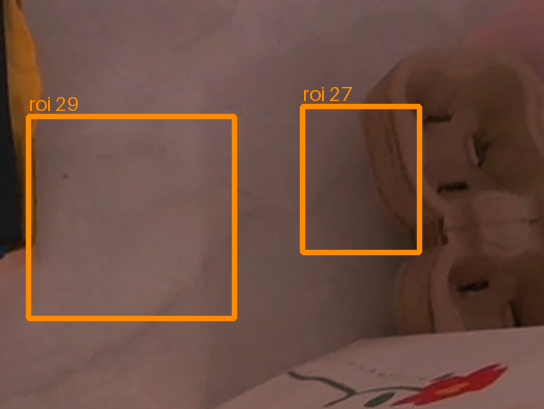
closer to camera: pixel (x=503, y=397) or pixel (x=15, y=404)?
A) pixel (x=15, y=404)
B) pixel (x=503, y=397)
B) pixel (x=503, y=397)
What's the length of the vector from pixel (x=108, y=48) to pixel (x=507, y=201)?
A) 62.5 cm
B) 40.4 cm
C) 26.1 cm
C) 26.1 cm
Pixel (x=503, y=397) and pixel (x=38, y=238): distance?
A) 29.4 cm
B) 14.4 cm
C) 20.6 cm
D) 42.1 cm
A) 29.4 cm
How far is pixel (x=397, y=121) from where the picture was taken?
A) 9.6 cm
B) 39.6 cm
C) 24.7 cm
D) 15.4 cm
B) 39.6 cm
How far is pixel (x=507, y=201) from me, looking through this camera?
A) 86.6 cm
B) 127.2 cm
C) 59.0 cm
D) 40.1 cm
D) 40.1 cm
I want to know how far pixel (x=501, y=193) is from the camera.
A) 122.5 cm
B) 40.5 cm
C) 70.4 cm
B) 40.5 cm
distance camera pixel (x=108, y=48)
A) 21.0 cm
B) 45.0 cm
B) 45.0 cm
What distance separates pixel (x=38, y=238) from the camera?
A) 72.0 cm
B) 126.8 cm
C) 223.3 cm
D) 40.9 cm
D) 40.9 cm
